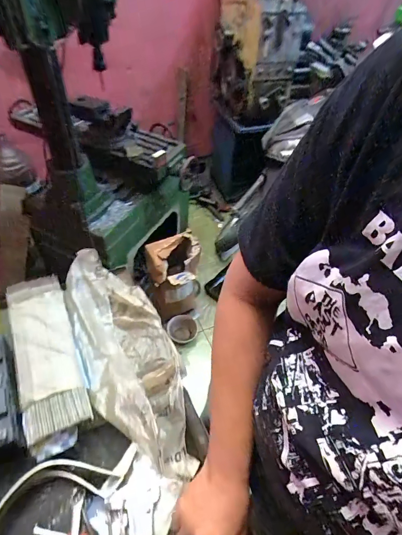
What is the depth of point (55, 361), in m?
0.615
